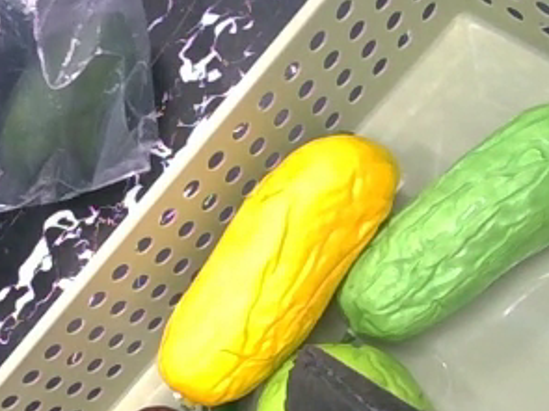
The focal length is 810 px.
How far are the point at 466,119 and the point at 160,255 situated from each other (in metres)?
0.14

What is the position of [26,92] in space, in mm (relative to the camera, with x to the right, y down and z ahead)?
(-113, -52, 358)

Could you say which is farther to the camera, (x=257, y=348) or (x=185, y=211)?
(x=185, y=211)

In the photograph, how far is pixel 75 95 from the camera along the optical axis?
1.208 feet

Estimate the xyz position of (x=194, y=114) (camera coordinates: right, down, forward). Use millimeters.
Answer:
(-43, -47, 421)

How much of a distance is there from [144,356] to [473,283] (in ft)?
0.49

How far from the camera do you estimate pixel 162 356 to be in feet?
1.04

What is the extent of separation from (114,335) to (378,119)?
0.15 meters

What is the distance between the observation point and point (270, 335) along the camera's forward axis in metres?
0.30

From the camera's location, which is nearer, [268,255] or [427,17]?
[268,255]

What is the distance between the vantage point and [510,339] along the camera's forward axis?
13.04 inches

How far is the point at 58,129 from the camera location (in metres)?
0.38

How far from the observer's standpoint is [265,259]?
303 mm

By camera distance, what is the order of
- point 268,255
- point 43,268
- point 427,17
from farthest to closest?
point 43,268, point 427,17, point 268,255

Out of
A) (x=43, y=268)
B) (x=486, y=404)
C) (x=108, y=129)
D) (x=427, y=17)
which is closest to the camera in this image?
(x=486, y=404)

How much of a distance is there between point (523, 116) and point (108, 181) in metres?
0.20

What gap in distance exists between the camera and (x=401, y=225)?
1.035ft

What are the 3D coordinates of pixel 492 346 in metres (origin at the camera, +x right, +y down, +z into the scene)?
(0.081, 0.055, 0.333)

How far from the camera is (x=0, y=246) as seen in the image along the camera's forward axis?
0.44 metres

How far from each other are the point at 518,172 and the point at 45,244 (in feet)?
0.80

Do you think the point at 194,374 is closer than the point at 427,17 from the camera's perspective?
Yes

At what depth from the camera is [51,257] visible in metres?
0.42

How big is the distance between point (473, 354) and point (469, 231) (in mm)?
56
